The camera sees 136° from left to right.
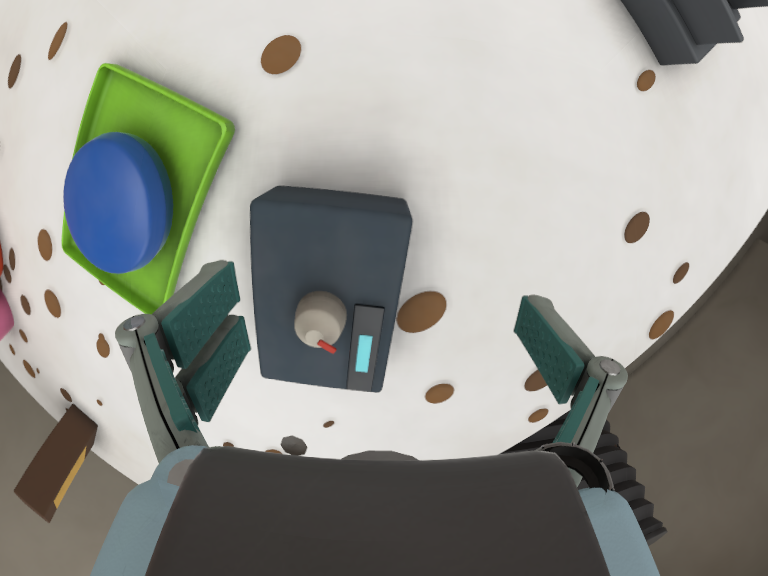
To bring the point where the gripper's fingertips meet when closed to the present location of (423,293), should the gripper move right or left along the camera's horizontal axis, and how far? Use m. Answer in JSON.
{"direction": "right", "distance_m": 0.031}

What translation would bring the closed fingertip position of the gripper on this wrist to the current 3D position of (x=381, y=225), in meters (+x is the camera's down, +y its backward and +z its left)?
(-0.043, -0.034, 0.000)

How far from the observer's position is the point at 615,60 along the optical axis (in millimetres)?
154

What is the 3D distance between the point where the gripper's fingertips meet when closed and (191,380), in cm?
7.8

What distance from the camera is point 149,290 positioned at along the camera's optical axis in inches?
9.27

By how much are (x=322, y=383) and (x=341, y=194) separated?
0.13 metres

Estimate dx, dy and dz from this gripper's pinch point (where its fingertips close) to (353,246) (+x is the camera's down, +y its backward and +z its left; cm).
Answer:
(-3.2, -3.9, 1.5)

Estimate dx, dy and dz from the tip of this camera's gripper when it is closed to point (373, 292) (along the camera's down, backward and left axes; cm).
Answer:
(-0.7, -5.2, 0.4)

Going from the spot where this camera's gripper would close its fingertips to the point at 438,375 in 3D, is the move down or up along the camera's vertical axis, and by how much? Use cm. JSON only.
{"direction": "down", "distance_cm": 6.9}

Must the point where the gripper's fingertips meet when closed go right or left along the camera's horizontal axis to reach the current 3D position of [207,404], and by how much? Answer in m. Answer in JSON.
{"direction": "left", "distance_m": 0.061}

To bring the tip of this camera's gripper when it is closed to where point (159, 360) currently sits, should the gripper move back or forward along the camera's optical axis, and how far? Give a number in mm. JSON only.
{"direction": "back", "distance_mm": 68}

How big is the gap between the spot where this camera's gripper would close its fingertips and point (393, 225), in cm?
5.5

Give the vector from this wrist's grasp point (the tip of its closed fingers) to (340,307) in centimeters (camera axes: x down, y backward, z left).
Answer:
(0.1, -4.9, 2.3)

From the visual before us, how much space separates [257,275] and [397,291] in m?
0.08

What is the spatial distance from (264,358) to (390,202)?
13.3 centimetres

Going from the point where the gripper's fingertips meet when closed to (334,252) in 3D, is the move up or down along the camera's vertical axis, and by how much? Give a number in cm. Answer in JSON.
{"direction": "up", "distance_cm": 2.9}

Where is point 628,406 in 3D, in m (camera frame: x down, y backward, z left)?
(0.671, -1.374, -1.385)

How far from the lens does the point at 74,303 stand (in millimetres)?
246

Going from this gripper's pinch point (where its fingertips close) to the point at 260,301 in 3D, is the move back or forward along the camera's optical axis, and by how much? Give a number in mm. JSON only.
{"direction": "forward", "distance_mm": 55}

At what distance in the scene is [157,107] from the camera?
0.17m
